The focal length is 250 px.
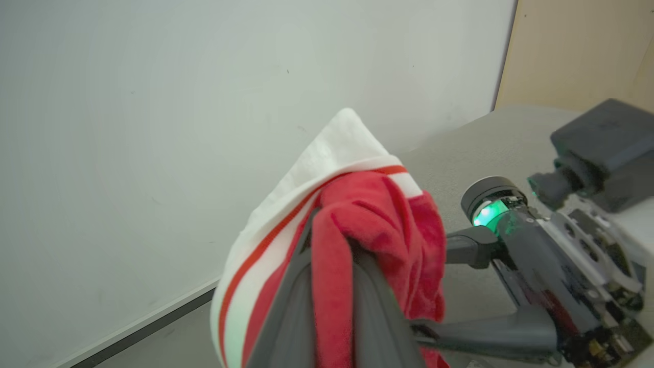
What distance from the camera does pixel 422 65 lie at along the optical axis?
3.024ft

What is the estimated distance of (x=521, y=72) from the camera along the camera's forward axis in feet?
4.16

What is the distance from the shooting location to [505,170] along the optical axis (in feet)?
1.94

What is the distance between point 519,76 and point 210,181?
157.8cm

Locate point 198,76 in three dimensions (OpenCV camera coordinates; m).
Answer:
(-0.283, -0.260, 0.538)

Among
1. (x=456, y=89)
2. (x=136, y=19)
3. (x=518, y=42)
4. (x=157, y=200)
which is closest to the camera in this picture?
(x=136, y=19)

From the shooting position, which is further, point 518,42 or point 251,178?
point 518,42

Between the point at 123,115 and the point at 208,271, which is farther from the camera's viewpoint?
the point at 208,271

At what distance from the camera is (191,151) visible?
0.58 meters

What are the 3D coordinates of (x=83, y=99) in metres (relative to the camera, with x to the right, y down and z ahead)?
(-0.454, -0.178, 0.440)

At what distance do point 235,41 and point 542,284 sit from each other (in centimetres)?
66.4

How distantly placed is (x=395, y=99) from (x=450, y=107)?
14.96 inches

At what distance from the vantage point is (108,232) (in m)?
0.54

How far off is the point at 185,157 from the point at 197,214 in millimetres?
154

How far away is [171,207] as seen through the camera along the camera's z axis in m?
0.60

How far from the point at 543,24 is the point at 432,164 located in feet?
3.66

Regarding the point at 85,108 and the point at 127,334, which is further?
the point at 127,334

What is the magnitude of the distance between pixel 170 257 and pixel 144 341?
0.874 feet

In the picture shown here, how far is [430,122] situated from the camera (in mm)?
1079

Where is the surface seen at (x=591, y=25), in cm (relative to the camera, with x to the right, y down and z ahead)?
(114.4, -73.9, 100.1)

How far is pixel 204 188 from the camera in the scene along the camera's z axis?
2.082ft

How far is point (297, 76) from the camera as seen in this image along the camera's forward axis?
0.67 meters

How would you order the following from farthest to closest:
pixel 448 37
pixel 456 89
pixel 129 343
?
pixel 456 89, pixel 448 37, pixel 129 343
